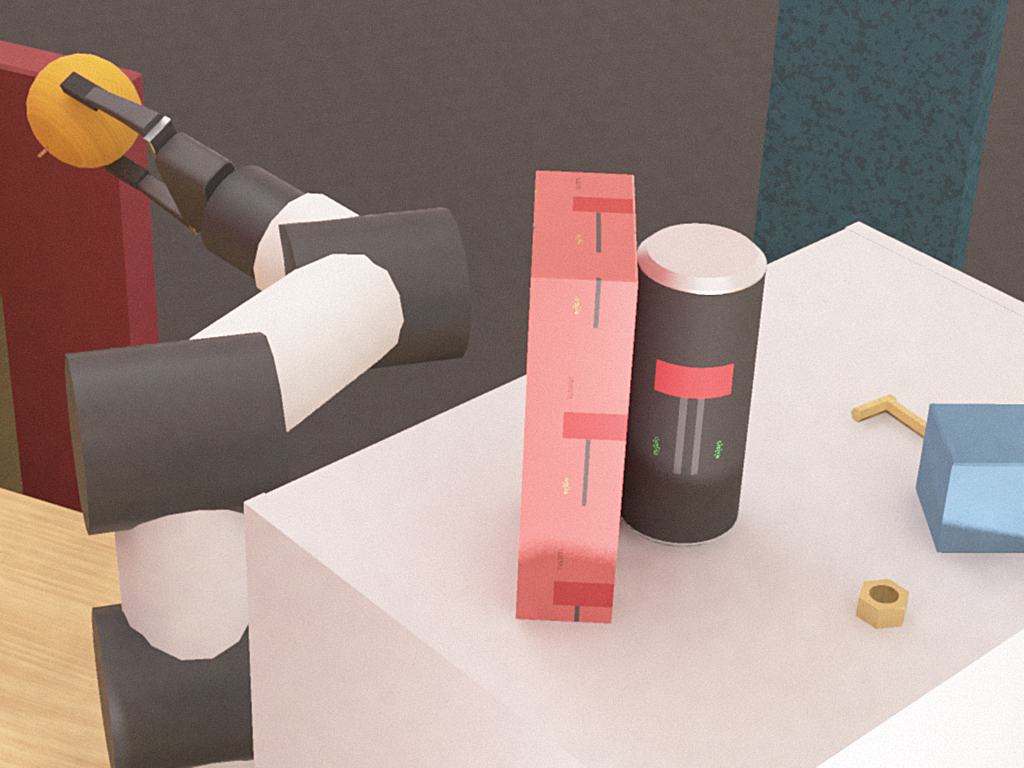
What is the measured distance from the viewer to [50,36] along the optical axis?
394.2 centimetres

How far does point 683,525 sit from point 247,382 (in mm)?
346

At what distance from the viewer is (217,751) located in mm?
1235

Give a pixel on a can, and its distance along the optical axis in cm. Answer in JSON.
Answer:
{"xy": [691, 382], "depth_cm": 87.7}

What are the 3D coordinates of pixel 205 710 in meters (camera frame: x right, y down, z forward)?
(-0.174, 0.185, 1.217)

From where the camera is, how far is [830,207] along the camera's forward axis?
106.04 inches

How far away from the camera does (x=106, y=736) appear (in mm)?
1275

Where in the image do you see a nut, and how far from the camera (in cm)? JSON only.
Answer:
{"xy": [882, 603], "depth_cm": 88.3}

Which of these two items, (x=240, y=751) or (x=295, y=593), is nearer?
(x=295, y=593)

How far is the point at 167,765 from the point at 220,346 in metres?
0.245

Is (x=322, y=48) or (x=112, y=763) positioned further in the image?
(x=322, y=48)

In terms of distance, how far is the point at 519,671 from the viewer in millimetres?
855

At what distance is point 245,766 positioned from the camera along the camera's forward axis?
126.8 cm

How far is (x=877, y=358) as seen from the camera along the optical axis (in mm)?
1063

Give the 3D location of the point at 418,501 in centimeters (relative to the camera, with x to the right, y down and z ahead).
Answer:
(-4.1, 5.2, 94.9)

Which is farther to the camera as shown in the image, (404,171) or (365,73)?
(365,73)

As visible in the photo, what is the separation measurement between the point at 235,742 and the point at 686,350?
0.483 metres

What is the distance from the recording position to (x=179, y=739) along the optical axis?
121.9cm

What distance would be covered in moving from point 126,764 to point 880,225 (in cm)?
165.9
